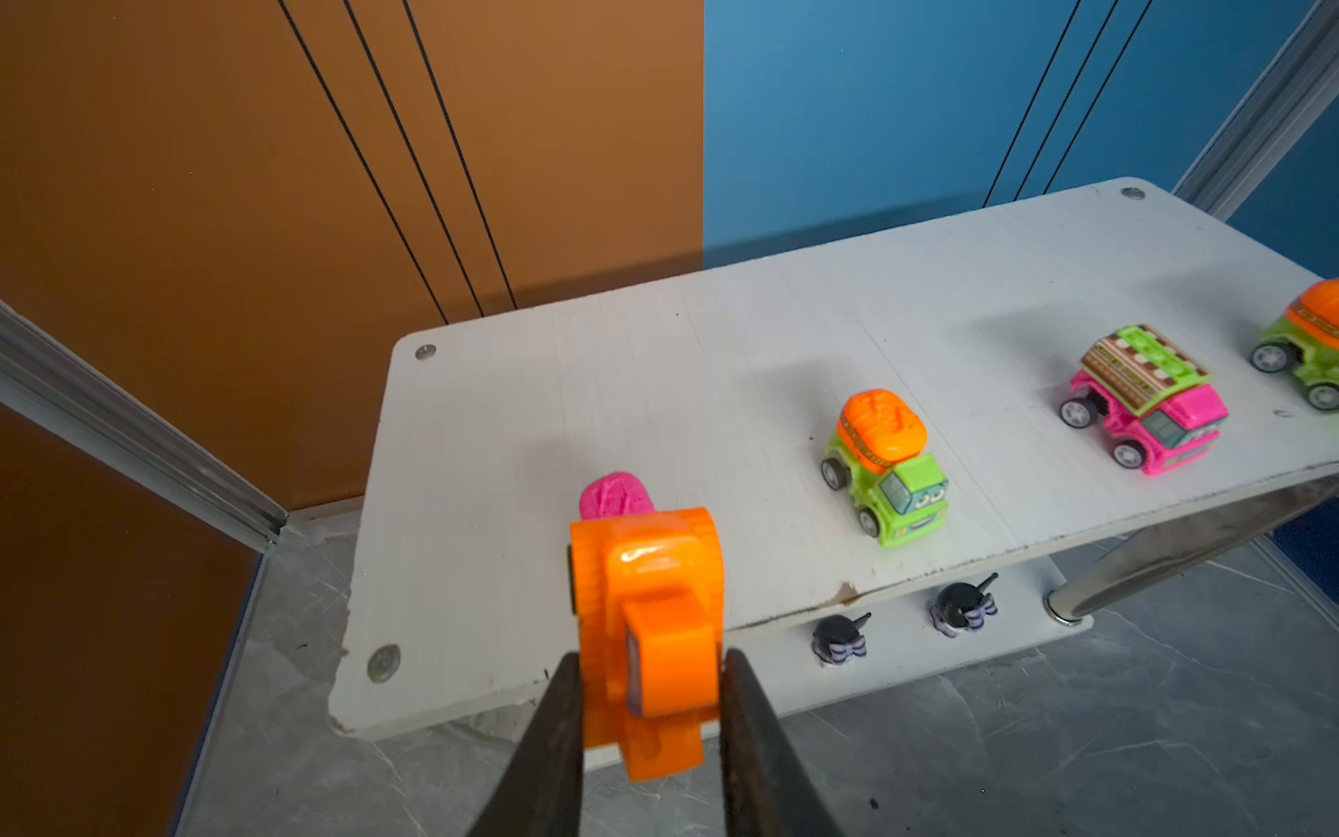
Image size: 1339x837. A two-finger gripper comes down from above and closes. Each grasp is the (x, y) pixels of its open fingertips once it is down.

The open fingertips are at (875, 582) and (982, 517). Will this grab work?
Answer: No

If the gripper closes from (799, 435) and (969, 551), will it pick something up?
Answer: Yes

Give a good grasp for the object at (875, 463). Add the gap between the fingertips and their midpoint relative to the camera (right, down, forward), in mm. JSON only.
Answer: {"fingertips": [[789, 494], [951, 461]], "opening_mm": 69, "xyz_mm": [89, 26, 192]}

